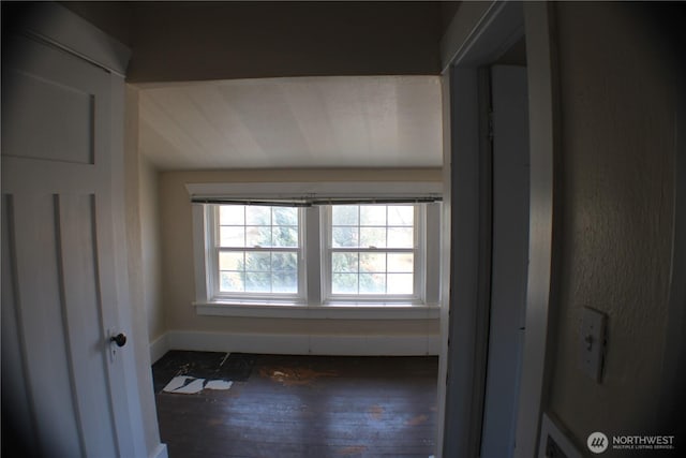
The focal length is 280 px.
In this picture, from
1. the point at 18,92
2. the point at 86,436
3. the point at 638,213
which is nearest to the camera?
the point at 638,213

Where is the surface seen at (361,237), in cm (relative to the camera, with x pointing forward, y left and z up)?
(280, -19, -9)

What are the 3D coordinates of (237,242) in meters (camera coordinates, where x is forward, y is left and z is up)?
(2.85, 1.07, -0.14)

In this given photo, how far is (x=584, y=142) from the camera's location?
0.47 metres

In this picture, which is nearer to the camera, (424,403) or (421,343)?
(424,403)

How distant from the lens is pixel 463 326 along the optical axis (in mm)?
1070

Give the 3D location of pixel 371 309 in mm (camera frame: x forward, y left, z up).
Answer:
(2715, -274, -775)

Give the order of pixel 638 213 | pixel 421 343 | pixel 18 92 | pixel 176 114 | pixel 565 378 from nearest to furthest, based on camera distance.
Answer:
1. pixel 638 213
2. pixel 565 378
3. pixel 18 92
4. pixel 176 114
5. pixel 421 343

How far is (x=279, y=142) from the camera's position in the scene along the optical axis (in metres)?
2.14

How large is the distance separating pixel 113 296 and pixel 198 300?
178 cm

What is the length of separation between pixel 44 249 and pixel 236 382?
1867 millimetres

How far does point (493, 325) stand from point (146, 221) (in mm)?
2798

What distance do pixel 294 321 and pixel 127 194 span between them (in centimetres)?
190

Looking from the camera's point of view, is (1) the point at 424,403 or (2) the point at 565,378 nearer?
(2) the point at 565,378

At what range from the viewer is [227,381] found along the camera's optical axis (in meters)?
2.34

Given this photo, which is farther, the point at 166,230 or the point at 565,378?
the point at 166,230

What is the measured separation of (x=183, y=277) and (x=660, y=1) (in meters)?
3.24

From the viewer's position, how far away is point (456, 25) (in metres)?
0.96

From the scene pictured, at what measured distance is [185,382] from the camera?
2.32 meters

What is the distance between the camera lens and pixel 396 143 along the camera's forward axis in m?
2.15

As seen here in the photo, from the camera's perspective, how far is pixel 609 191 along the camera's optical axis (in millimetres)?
430

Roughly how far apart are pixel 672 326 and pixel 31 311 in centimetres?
146

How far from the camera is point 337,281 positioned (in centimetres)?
283
